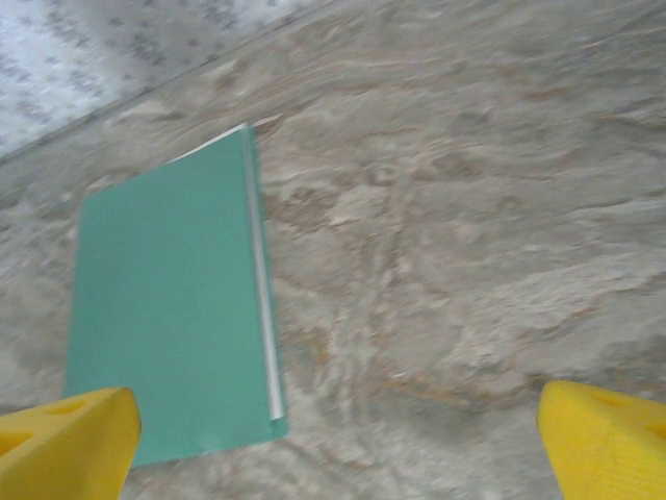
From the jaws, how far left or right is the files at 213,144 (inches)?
left by 5.2
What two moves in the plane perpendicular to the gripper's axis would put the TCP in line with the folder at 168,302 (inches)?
left by 6.5, down by 5.8
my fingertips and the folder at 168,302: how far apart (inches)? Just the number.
13.8
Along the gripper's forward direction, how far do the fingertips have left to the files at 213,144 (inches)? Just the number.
15.1
